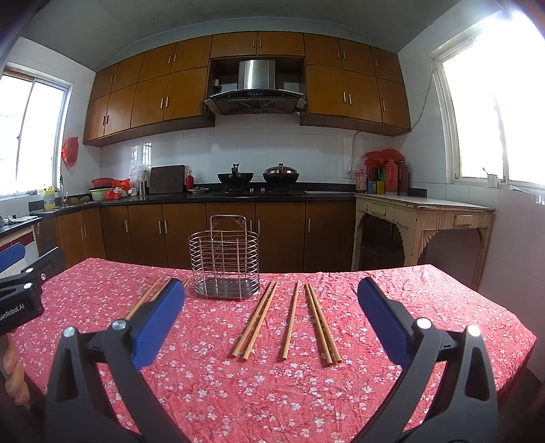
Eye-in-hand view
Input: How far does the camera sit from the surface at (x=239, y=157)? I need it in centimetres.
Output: The surface at (x=239, y=157) sits about 202.8 cm away.
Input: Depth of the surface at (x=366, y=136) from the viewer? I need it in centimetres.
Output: The camera is 200.9 cm from the surface at (x=366, y=136).
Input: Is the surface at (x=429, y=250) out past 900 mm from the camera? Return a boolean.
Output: true
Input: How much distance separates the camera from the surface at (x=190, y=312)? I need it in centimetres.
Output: 36.1 cm or so.
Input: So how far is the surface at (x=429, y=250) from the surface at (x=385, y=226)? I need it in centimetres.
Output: Around 50.7 cm, point to point.
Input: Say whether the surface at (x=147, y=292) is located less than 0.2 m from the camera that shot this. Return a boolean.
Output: false
